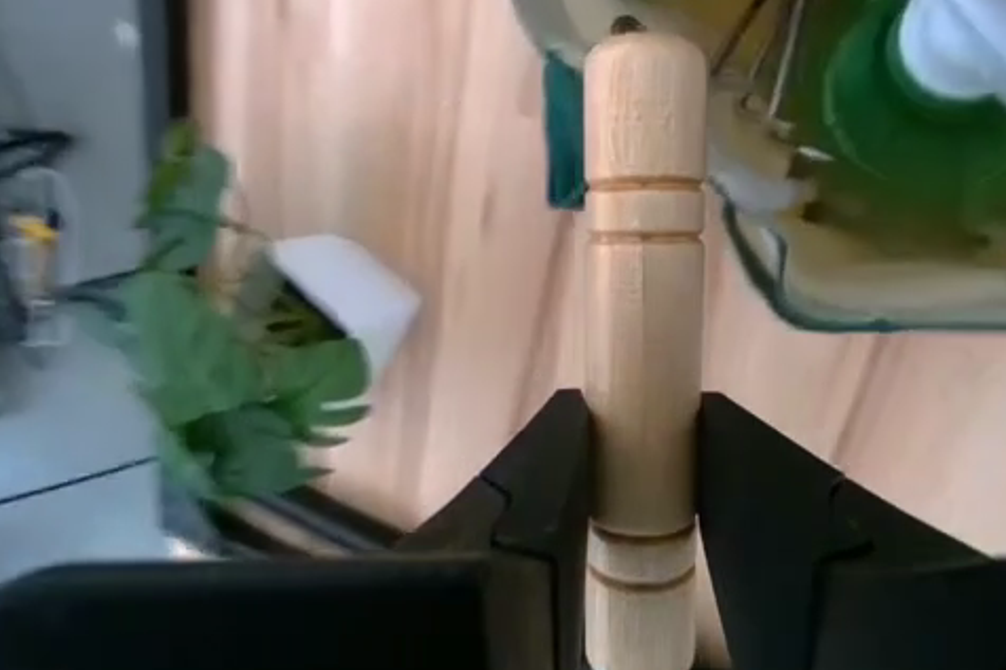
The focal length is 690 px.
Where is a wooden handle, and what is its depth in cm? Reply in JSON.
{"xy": [647, 68], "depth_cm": 8.7}
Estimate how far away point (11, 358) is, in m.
2.046
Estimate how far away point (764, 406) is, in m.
0.300
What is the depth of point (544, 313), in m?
0.331
